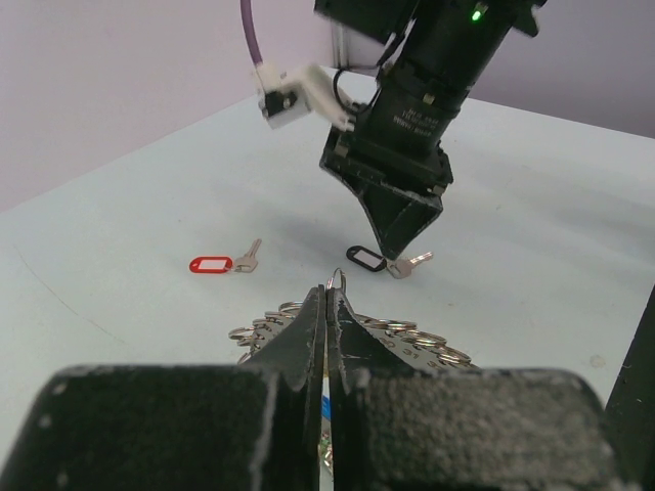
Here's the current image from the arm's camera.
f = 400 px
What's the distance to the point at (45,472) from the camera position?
3.0cm.
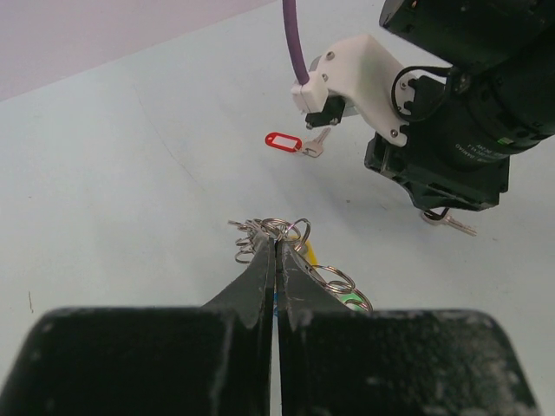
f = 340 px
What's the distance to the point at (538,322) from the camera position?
27.9cm.
